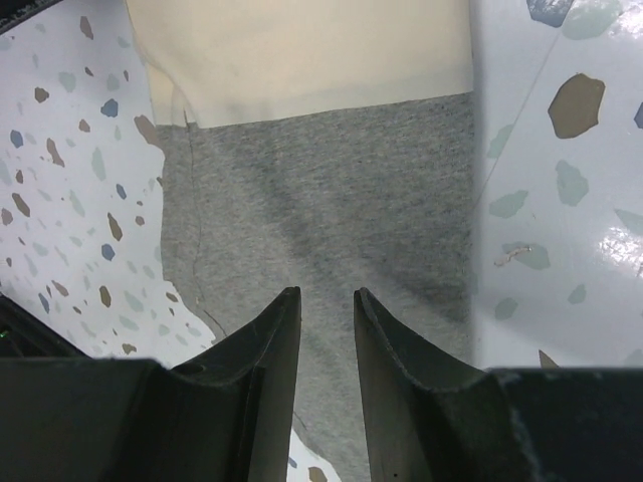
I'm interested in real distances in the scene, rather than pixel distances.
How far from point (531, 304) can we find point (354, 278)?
2.97 inches

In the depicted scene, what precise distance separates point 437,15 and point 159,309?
0.241 m

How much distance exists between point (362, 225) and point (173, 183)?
0.364ft

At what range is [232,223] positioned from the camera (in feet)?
0.681

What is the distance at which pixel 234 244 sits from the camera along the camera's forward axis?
0.212m

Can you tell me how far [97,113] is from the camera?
22.3cm

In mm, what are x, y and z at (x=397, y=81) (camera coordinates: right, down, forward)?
(25, -60, 143)

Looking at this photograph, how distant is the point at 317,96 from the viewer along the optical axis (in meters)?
0.158

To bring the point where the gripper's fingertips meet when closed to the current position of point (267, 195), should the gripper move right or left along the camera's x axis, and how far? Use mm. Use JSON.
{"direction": "left", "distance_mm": 27}

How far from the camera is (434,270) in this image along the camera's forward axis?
159 mm

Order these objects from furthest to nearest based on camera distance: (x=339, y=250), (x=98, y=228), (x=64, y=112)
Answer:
(x=98, y=228) > (x=64, y=112) > (x=339, y=250)

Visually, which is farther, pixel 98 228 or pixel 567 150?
pixel 98 228

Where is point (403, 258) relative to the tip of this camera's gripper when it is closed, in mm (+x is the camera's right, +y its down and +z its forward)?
(32, -13, 17)

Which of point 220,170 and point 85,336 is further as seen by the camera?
point 85,336

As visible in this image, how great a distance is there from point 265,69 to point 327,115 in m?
0.033

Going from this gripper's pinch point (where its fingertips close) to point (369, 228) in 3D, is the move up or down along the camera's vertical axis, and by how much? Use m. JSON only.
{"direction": "up", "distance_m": 0.026}

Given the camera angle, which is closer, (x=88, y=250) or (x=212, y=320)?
(x=212, y=320)

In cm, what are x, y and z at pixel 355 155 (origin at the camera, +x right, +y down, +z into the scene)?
(1.0, -3.7, 16.0)

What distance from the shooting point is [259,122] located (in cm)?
16.9

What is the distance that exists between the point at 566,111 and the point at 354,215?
85 mm

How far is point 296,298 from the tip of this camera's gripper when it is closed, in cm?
2.1

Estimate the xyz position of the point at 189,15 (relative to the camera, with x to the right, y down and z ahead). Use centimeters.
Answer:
(-5.8, -9.6, 16.2)

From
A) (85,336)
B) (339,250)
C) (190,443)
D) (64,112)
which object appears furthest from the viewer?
(85,336)

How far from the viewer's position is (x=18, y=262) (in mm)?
345

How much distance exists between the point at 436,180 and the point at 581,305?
71 mm

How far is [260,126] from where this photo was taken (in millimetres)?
170

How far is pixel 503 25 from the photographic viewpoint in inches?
4.82
